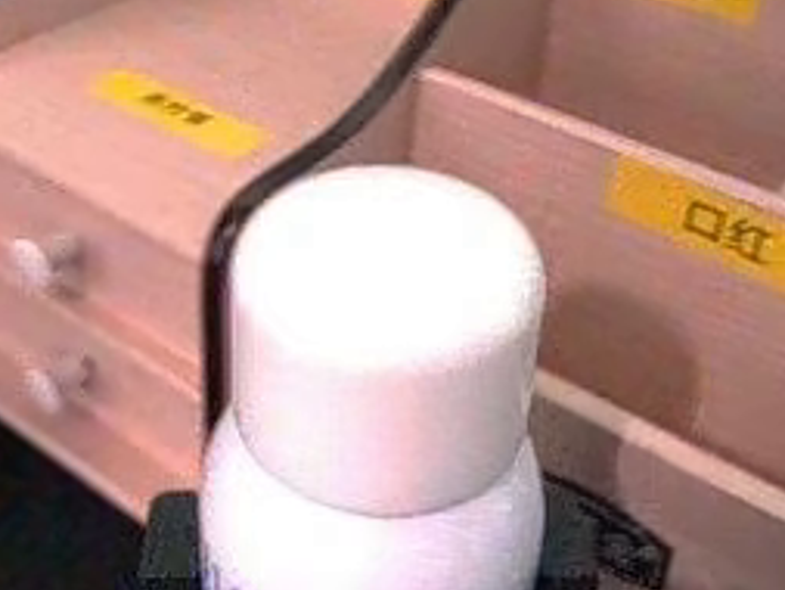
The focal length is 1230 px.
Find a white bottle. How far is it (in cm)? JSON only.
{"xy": [370, 476], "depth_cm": 12.5}
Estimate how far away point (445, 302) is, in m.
0.121
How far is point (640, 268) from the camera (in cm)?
25.0
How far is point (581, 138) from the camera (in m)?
0.247
